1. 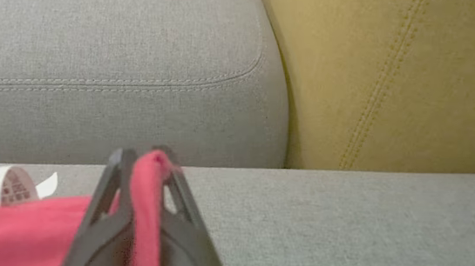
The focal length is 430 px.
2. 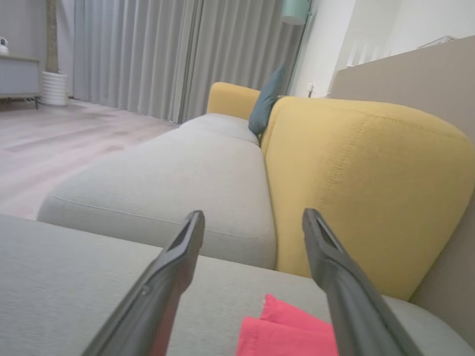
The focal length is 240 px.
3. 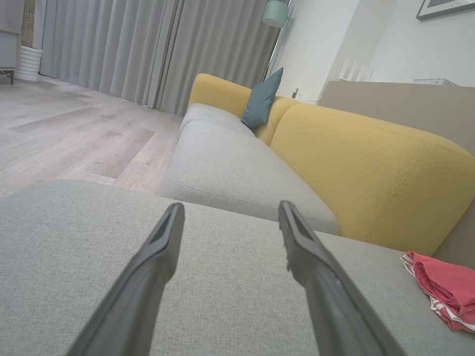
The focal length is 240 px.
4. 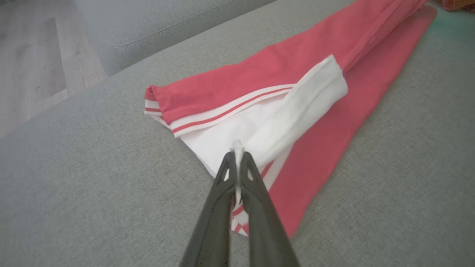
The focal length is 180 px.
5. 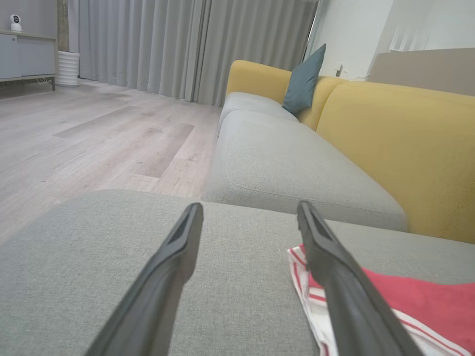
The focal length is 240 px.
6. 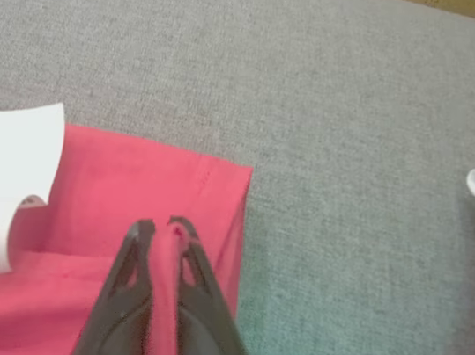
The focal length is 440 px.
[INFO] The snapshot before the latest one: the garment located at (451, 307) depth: 252 millimeters
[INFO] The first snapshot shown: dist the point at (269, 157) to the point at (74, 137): 184 millimeters
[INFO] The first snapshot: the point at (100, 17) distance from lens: 385 millimeters
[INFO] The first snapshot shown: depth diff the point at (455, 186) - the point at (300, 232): 64 millimeters
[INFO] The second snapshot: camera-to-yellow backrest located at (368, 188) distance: 425 millimeters
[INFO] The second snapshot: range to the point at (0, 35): 2438 millimeters
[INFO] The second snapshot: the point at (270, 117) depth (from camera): 1699 millimeters
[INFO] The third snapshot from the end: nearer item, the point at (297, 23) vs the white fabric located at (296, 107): The white fabric located at (296, 107)
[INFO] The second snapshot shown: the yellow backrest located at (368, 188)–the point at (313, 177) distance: 108 millimeters
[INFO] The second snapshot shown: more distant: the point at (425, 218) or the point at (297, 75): The point at (297, 75)
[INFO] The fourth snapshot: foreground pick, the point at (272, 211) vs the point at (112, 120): The point at (272, 211)
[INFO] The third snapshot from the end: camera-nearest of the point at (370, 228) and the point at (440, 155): The point at (370, 228)
